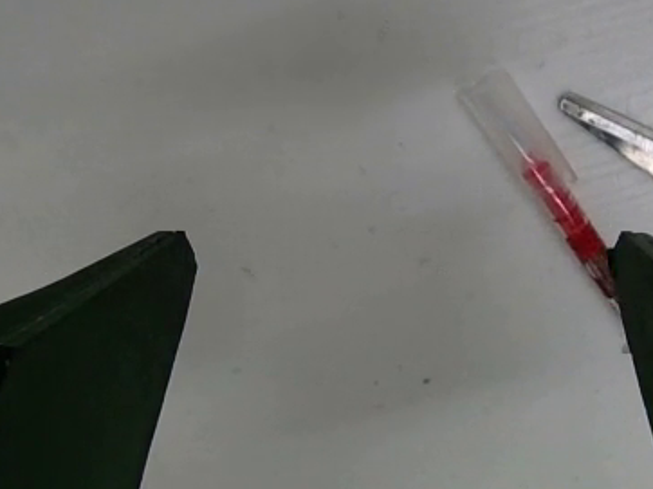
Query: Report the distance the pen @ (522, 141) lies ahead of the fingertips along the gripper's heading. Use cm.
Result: 5.7
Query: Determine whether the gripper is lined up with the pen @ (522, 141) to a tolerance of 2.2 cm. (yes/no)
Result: No.
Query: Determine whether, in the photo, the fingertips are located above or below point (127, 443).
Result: Above.
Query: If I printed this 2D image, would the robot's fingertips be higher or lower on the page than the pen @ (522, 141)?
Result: Lower.
